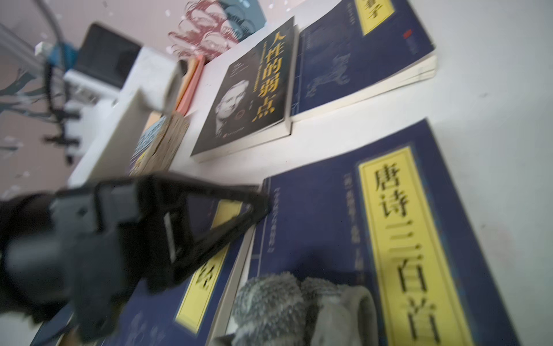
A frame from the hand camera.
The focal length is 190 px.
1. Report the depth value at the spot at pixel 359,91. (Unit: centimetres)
14.8
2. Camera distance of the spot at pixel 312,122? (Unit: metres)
0.173
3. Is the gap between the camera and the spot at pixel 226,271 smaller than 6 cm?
No
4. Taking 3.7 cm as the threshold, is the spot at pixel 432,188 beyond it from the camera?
Yes
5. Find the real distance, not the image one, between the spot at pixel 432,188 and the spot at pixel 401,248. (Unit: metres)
0.031
